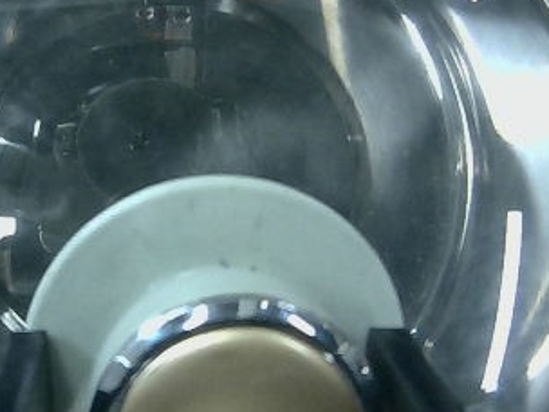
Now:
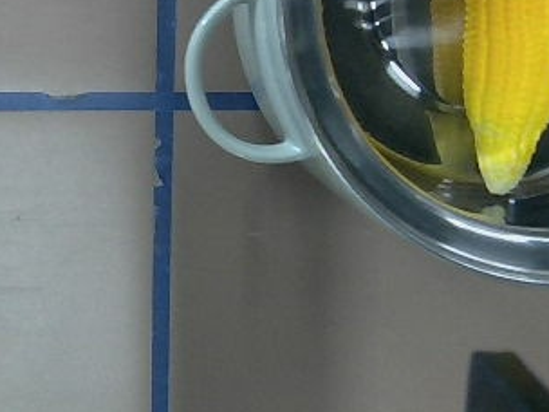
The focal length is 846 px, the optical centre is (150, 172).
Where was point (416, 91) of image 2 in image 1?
hidden
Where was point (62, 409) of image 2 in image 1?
out of view
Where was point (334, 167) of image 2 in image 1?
out of view
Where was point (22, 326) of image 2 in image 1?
out of view
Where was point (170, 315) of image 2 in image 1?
out of view
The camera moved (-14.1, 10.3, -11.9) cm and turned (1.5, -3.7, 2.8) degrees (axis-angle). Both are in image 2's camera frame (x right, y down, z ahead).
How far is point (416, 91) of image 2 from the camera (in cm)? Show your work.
In image 1: hidden, so can't triangulate
Depth by eye: about 40.2 cm
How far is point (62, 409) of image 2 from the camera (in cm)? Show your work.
In image 1: out of view, so can't triangulate
Depth by eye: about 48.0 cm
